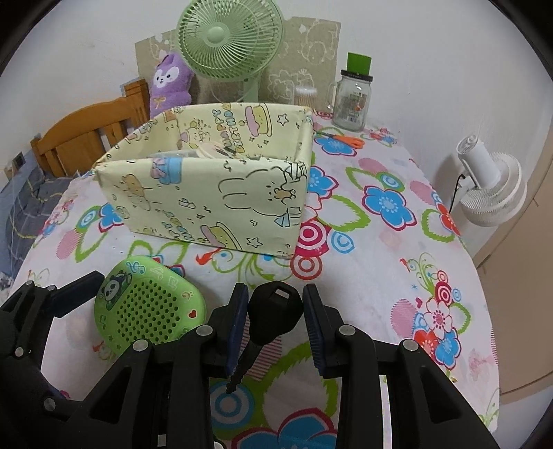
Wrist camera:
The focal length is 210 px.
the black key near (273, 314)-the box near (214, 207) closer to camera - the black key
camera-to-spot at (391, 265) distance - 19 cm
the case near (149, 307) z distance from camera - 11 cm
the spot at (115, 169) depth from viewpoint - 13 cm
lens-to-spot at (269, 258) distance - 20 cm
more distant of the spot at (429, 324) / the spot at (228, 318) - the spot at (429, 324)
